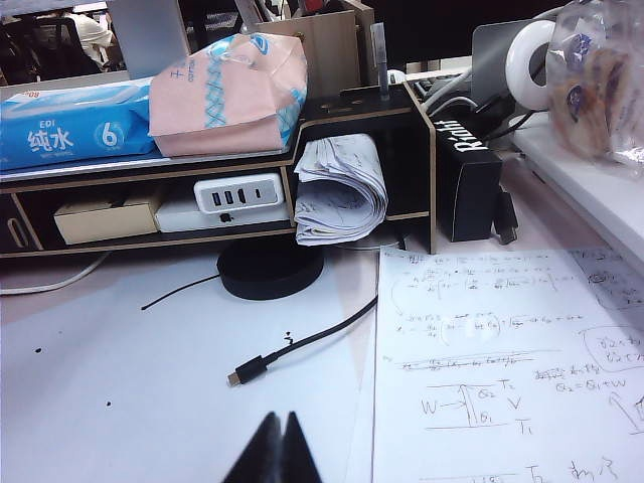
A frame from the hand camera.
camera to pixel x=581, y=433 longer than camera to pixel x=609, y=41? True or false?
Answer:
False.
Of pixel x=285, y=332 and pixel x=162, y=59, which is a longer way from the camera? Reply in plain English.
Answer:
Pixel x=162, y=59 is deeper.
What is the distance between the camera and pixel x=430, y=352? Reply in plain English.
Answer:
Its depth is about 12.5 in.
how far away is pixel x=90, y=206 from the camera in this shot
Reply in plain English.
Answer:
It's roughly 17.0 in from the lens.
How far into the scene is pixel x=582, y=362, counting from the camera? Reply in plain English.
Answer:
Depth: 11.6 in.
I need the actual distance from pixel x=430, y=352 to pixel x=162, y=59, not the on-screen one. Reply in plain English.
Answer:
Around 16.1 in.
